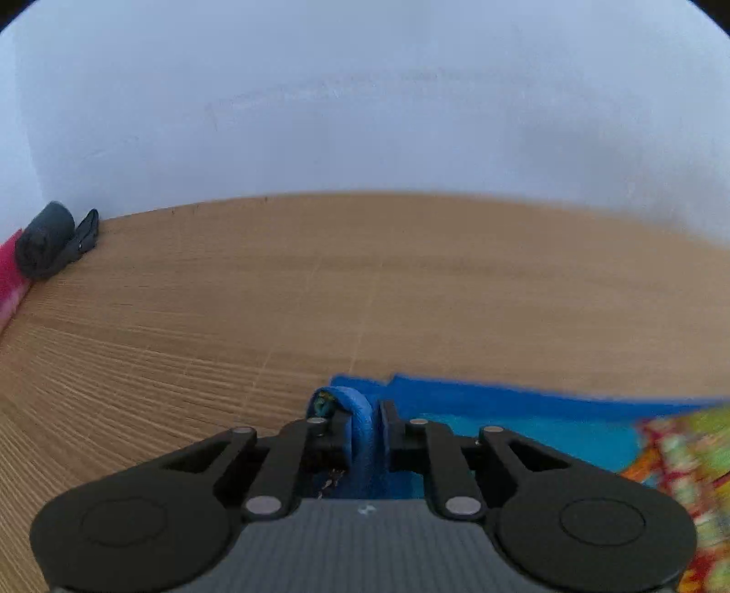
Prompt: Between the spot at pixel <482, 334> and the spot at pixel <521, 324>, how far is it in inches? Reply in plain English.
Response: The distance is about 1.2 in.

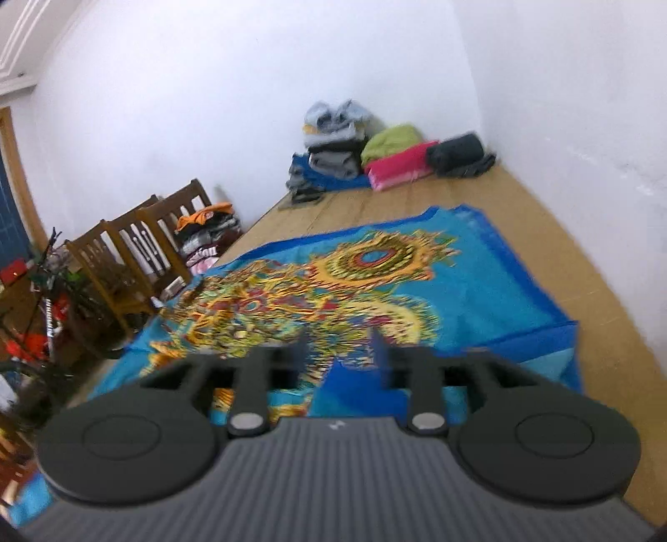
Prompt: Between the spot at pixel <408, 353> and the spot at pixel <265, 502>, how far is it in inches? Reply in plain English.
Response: The distance is about 2.7 in.

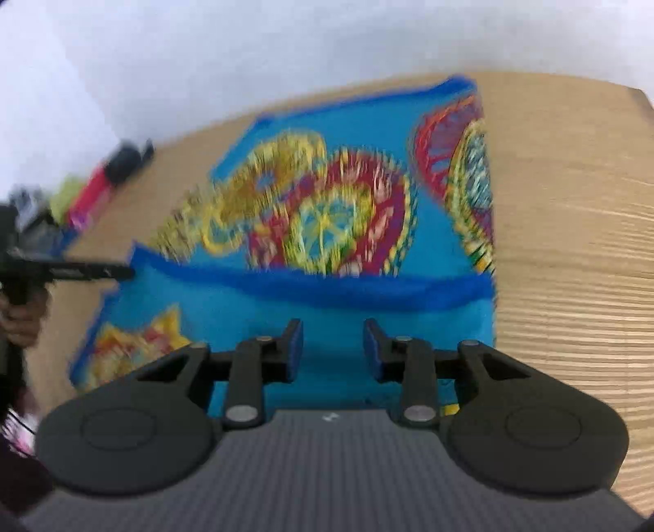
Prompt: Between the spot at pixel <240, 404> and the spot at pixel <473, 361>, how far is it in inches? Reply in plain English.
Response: The distance is about 2.6 in.

